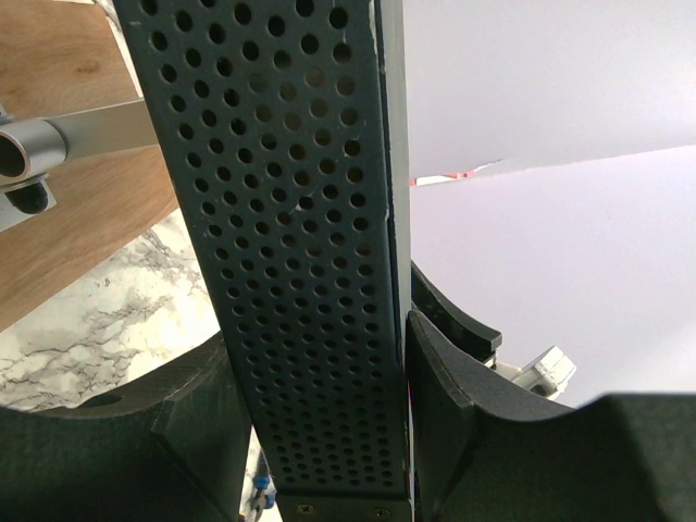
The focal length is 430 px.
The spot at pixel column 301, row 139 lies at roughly 8 centimeters from the camera.
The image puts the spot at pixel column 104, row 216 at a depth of 41 centimeters.
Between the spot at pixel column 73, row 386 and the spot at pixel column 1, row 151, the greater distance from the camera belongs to the spot at pixel column 73, row 386.
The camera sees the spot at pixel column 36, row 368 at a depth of 34 centimeters.
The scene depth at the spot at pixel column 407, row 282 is 11 centimeters.
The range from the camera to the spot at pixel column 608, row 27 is 55 centimeters.
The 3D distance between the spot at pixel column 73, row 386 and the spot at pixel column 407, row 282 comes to 38 centimeters.
